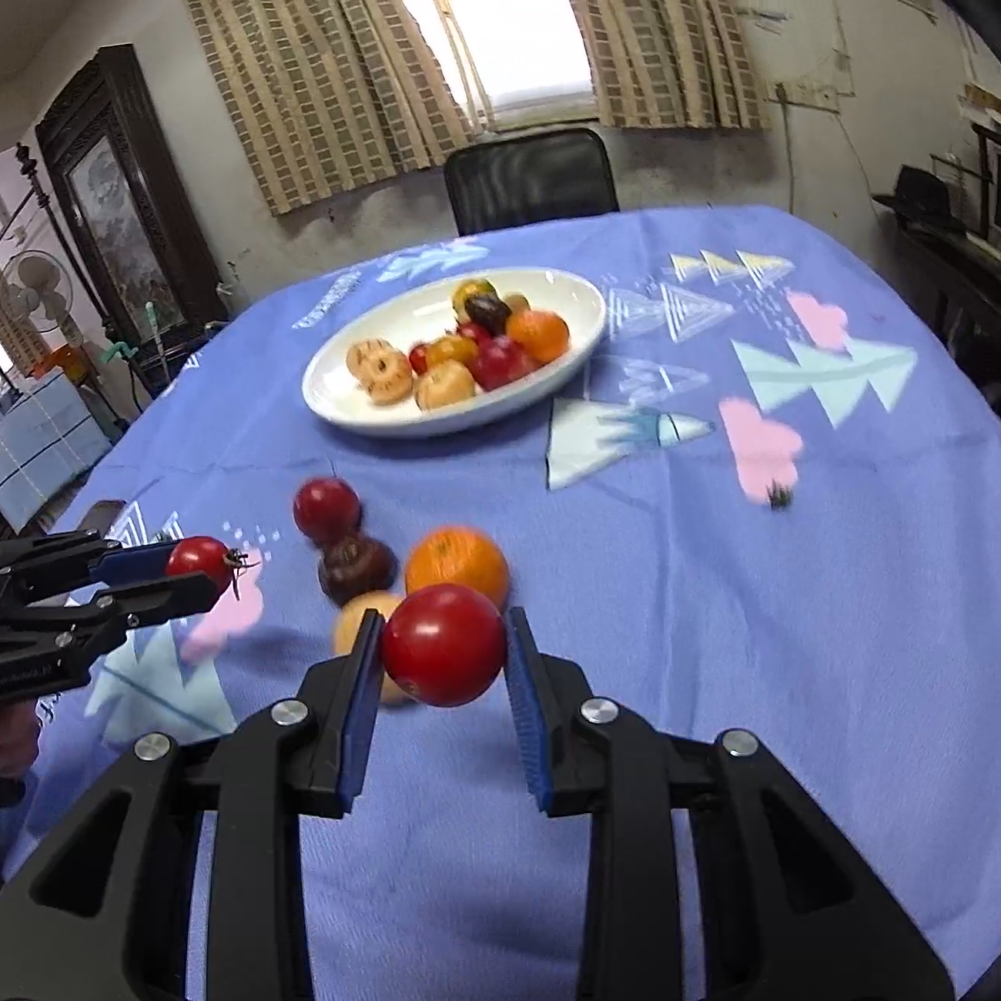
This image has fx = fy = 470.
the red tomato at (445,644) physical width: 29 mm
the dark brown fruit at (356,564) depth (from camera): 236 mm
